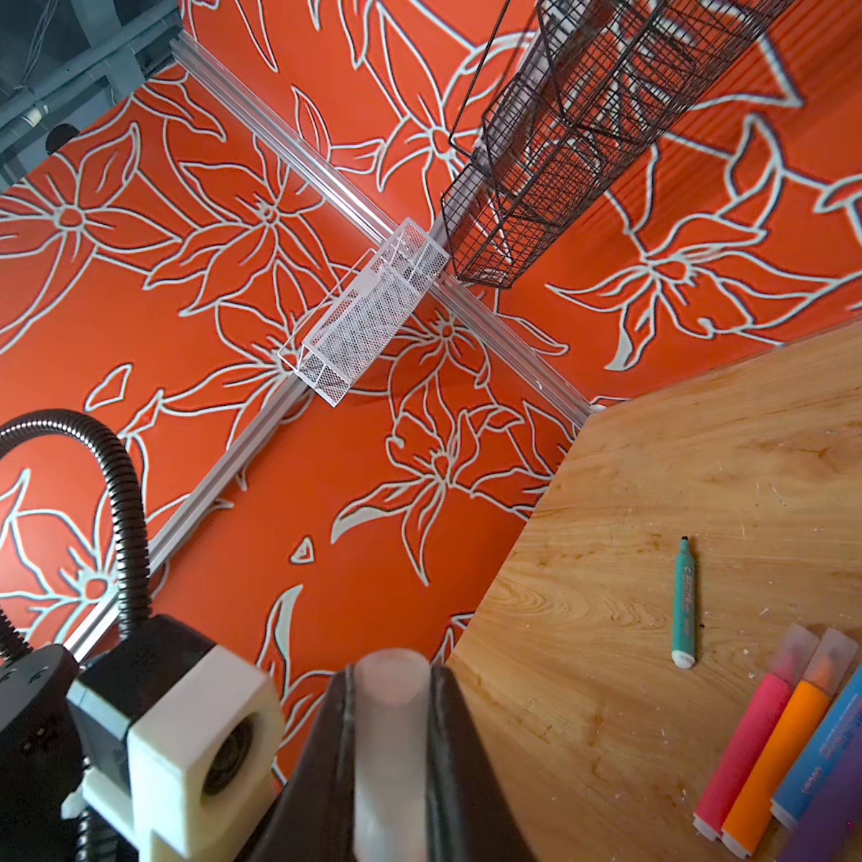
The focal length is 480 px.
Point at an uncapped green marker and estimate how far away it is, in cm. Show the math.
Location: (684, 604)
Edges: (683, 669), (688, 538)
Apparent size = √((688 - 683)² + (669 - 538)²) = 131 px
Physical size ≈ 11.6 cm
Distance = focal length × physical size / apparent size = 480 × 11.6 / 131 = 42.5 cm
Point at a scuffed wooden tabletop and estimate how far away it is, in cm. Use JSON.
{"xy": [838, 419], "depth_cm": 40.4}
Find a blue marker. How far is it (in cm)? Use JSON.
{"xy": [838, 728], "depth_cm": 25.9}
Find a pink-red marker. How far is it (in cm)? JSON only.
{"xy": [745, 746], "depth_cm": 29.2}
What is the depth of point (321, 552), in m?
0.742
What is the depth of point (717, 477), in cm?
48.1
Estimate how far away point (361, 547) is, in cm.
75.8
